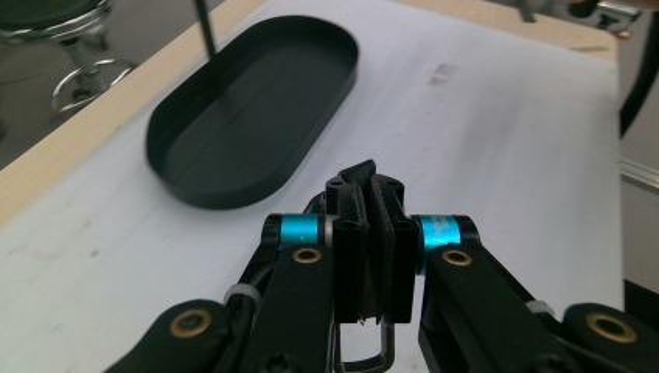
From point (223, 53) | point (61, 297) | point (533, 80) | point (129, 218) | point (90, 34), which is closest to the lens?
point (61, 297)

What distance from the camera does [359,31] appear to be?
48.0cm

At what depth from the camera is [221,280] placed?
0.276 meters

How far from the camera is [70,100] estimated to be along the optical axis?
125.5 cm

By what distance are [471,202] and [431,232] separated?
26.7cm

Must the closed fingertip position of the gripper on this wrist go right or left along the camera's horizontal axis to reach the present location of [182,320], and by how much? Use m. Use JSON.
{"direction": "left", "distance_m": 0.035}

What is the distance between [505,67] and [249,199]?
0.375 meters

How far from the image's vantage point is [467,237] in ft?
0.267

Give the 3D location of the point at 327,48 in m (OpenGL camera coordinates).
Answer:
(-0.004, 0.183, -0.448)

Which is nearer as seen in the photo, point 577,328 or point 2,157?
point 577,328

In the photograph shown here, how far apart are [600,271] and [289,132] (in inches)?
12.45

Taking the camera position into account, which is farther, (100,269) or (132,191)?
(132,191)

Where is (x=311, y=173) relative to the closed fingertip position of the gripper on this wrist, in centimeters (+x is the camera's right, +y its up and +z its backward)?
(-2.8, 2.1, -22.5)

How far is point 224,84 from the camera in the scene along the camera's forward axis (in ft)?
1.326

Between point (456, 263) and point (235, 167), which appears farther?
point (235, 167)

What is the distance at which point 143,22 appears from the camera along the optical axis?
1.612 m

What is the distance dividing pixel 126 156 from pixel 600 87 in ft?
1.862

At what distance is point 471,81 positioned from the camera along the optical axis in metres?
0.425

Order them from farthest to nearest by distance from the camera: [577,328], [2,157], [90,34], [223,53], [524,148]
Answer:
1. [90,34]
2. [2,157]
3. [223,53]
4. [524,148]
5. [577,328]

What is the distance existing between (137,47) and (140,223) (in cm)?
152.2

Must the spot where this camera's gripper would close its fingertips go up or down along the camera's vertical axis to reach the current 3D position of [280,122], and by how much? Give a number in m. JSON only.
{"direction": "up", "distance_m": 0.079}

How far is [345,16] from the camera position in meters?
0.502

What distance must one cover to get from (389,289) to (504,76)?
0.440 meters

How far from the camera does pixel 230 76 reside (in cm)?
41.4

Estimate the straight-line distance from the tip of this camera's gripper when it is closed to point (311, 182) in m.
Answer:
0.221

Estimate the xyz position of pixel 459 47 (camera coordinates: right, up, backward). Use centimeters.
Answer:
(17.9, 19.3, -46.5)

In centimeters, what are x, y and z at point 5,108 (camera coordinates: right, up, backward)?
(-124.6, 30.2, -128.9)
